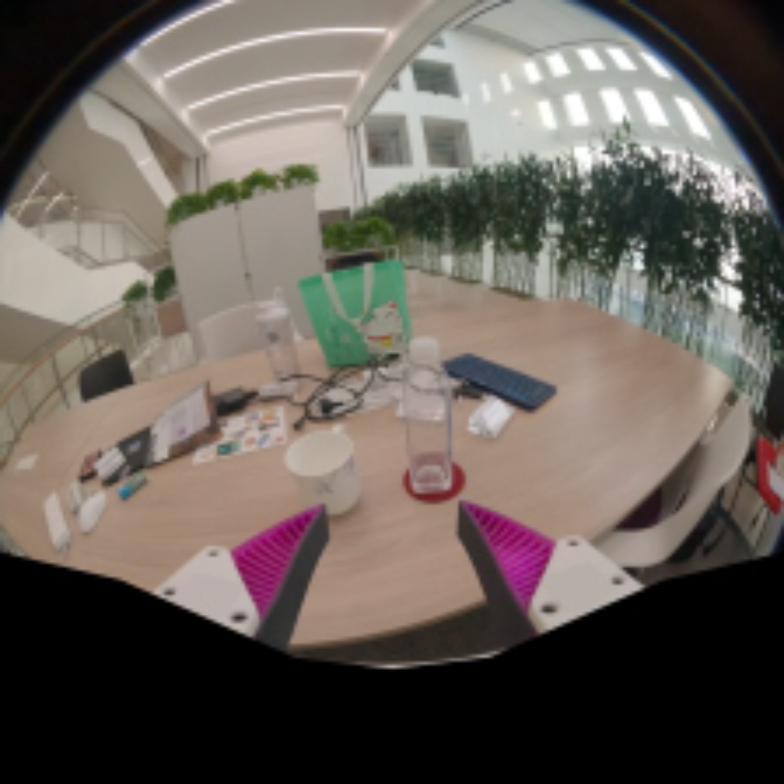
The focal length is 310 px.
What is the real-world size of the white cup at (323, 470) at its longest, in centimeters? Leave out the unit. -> 10.5
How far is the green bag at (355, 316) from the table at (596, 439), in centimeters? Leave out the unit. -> 61.7
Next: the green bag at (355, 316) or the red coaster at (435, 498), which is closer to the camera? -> red coaster
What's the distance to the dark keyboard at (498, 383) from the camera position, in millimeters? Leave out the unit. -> 646
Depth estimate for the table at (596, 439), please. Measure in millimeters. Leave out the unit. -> 454
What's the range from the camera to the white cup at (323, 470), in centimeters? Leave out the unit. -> 36.8
